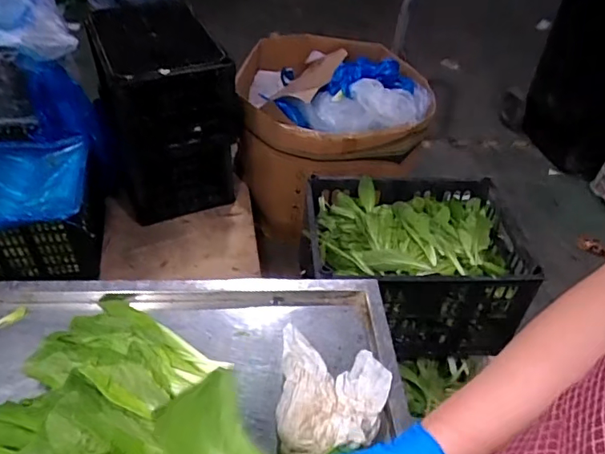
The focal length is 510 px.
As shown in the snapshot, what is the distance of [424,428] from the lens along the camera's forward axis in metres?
0.398

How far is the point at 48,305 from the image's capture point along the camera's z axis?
0.617 meters

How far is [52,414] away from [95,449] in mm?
51

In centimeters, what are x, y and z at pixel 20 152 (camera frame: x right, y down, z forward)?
(-72.8, -19.1, 128.8)

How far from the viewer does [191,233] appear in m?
1.504

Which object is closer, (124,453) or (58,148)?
(124,453)

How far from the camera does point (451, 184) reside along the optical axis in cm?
119.9

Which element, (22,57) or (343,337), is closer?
(343,337)

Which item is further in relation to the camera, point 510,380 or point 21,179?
point 21,179

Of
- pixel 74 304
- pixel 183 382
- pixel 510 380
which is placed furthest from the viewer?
pixel 74 304

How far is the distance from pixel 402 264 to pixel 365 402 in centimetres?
51.5

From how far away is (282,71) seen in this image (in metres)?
1.628

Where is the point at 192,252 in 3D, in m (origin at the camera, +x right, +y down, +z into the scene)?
(-0.318, 0.073, 1.458)

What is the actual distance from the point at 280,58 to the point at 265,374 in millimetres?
1217

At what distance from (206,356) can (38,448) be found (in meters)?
0.191

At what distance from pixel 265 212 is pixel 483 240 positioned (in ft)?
2.327

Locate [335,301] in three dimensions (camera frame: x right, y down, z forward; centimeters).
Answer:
(4.3, 9.8, 66.4)

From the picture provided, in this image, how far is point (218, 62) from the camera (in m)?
1.192

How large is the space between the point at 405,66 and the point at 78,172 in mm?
945

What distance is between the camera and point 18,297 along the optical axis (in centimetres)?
61.5

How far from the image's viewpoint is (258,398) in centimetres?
56.9

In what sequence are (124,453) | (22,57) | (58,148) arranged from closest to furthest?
(124,453)
(22,57)
(58,148)

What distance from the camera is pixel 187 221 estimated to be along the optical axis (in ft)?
5.061
